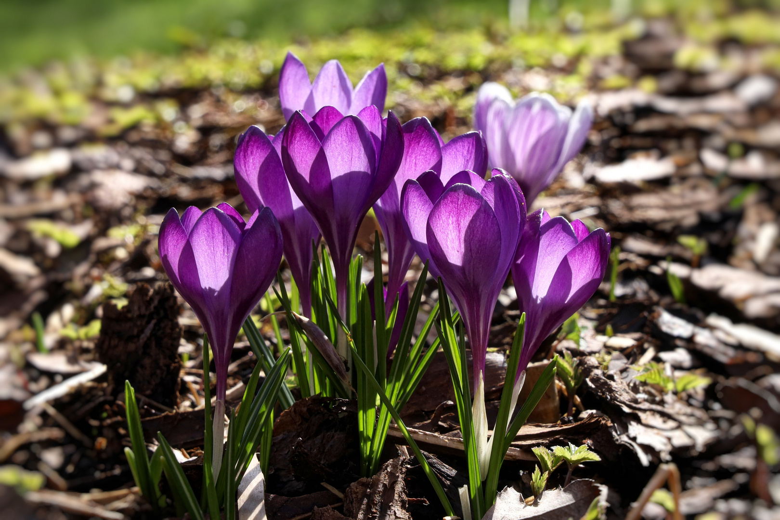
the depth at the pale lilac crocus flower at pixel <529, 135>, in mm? about 352 millimetres
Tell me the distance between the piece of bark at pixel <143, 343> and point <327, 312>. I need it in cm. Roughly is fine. about 9 centimetres
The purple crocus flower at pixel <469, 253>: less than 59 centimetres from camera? yes
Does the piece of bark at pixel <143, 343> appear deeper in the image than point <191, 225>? yes
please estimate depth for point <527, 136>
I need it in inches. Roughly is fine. about 14 inches
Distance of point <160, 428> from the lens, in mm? about 343 millimetres
